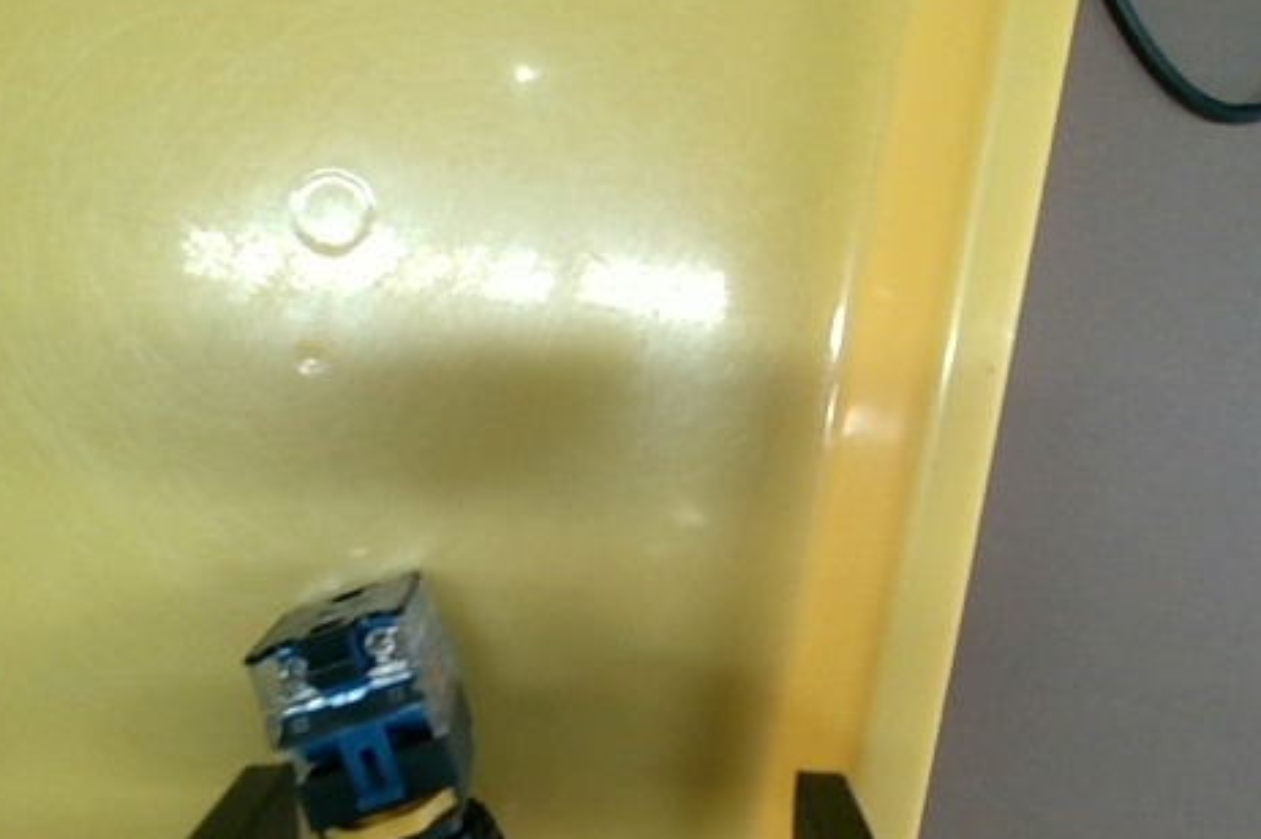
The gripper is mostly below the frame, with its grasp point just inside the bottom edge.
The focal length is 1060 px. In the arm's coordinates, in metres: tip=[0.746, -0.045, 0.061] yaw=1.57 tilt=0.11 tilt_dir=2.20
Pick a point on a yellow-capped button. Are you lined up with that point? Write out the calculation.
Yellow-capped button: pixel (385, 796)
Where the gripper would land: (543, 699)
Offset right in the image ≈ -0.029 m
Offset up in the image ≈ -0.005 m
Image right, in the arm's axes = (cos(yaw), sin(yaw)) = (cos(1.57), sin(1.57)) = (0.001, 1.000)
Image up, in the arm's axes = (-sin(yaw), cos(yaw)) = (-1.000, 0.001)
Move = offset right × image right + offset up × image up = -0.029 × (0.001, 1.000) + (-0.005) × (-1.000, 0.001) = (0.005, -0.029) m
New position = tip + move = (0.746, -0.045) + (0.005, -0.029) = (0.751, -0.074) m
Distance to move = √(0.005² + (-0.029)²) = 0.029 m
Lined up (within 0.02 m)? 0.029 ≥ 0.02, so no
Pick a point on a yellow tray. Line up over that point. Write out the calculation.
Yellow tray: pixel (565, 183)
Where the gripper would land: (543, 699)
Offset right in the image ≈ 0.007 m
Offset up in the image ≈ 0.108 m
Image right, in the arm's axes = (cos(yaw), sin(yaw)) = (cos(1.57), sin(1.57)) = (0.001, 1.000)
Image up, in the arm's axes = (-sin(yaw), cos(yaw)) = (-1.000, 0.001)
Move = offset right × image right + offset up × image up = 0.007 × (0.001, 1.000) + 0.108 × (-1.000, 0.001) = (-0.108, 0.007) m
New position = tip + move = (0.746, -0.045) + (-0.108, 0.007) = (0.638, -0.038) m
Distance to move = √((-0.108)² + 0.007²) = 0.108 m
Lined up before moving (within 0.02 m)? 0.108 ≥ 0.02, so no
